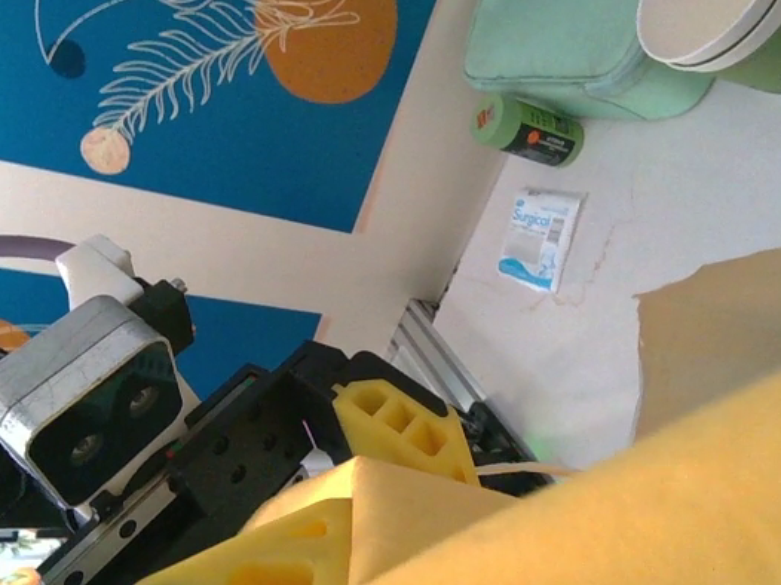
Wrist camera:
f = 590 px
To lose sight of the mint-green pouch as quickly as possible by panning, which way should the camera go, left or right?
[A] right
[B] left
[B] left

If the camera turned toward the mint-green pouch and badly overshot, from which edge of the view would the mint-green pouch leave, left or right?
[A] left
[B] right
[A] left

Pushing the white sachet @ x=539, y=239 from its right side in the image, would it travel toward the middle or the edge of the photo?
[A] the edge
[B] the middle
[B] the middle

